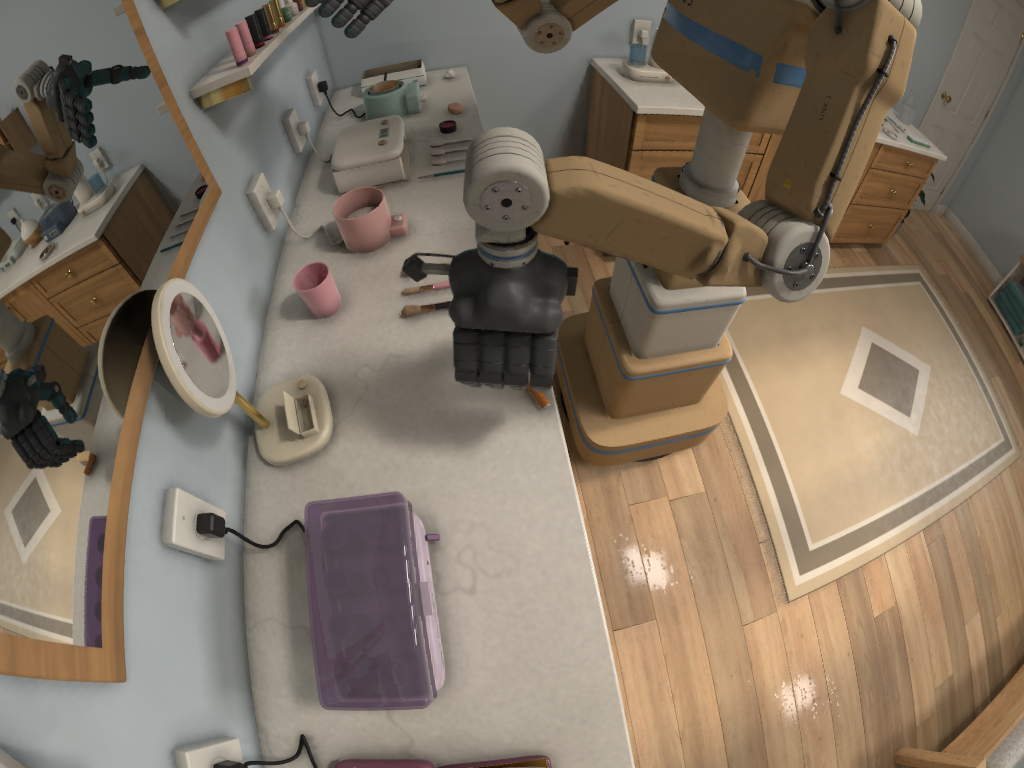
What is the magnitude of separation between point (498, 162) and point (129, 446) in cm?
46.8

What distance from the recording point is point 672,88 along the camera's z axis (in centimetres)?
127.0

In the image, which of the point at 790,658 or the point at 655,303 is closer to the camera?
the point at 655,303

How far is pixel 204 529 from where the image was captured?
433 millimetres

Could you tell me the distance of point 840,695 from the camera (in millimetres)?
957

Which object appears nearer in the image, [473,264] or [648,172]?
[473,264]

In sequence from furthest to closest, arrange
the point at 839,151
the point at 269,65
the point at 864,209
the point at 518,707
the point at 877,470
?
the point at 864,209, the point at 877,470, the point at 269,65, the point at 518,707, the point at 839,151

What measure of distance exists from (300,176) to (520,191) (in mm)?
998

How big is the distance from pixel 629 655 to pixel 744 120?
1.36 metres

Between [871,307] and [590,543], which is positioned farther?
[871,307]

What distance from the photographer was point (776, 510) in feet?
4.32

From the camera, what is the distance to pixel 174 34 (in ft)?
1.30

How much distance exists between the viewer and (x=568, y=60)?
1.42m

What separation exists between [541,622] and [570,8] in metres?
1.02

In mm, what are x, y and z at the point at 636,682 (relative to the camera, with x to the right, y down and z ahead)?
(375, 900, 1087)

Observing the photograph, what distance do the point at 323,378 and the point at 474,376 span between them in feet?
1.14

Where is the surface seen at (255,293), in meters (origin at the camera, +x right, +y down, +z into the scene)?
(-0.497, -0.175, 0.747)

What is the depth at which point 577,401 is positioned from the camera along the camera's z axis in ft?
4.41

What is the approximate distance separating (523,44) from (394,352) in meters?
1.41

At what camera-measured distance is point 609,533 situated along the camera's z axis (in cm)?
132.9

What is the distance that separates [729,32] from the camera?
425 millimetres

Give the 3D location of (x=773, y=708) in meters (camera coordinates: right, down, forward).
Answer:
(0.848, 1.053, 0.983)

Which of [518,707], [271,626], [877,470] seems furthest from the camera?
[877,470]
